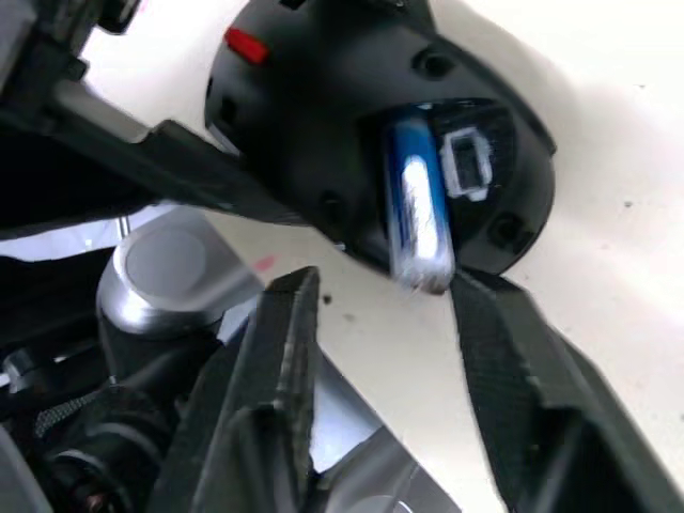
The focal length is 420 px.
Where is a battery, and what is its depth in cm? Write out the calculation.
Location: (414, 204)
Endpoints: (406, 115), (425, 290)
Span in pixels = sqrt((425 - 406)^2 + (290 - 115)^2) = 176 px
Physical span ≈ 4.3 cm
Depth = focal length * physical span / span in pixels = 420 * 4.3 / 176 = 10.3 cm
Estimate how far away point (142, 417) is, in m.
0.256
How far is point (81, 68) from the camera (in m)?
0.104
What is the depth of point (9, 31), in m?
0.090
